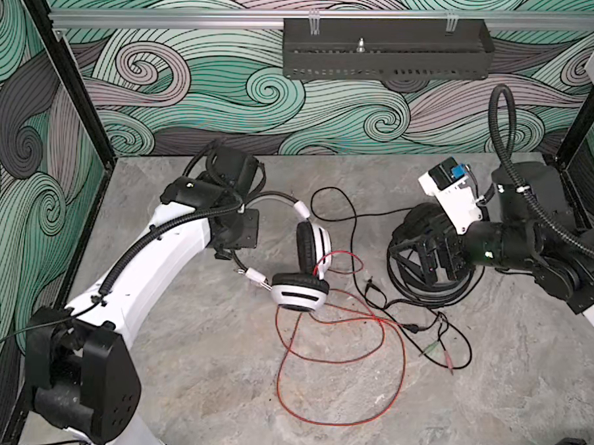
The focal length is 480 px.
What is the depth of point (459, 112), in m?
1.20
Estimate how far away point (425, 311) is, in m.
0.97
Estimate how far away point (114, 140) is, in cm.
124.9
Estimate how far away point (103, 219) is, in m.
1.12
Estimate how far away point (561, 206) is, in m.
0.52
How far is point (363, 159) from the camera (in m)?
1.25
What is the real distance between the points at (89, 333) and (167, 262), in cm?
10.5
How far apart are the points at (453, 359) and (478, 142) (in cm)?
61.0
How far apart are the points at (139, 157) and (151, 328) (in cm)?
50.3
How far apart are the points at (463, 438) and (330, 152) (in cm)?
74.4
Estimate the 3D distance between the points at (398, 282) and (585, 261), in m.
0.53
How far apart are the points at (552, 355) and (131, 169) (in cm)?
104.5
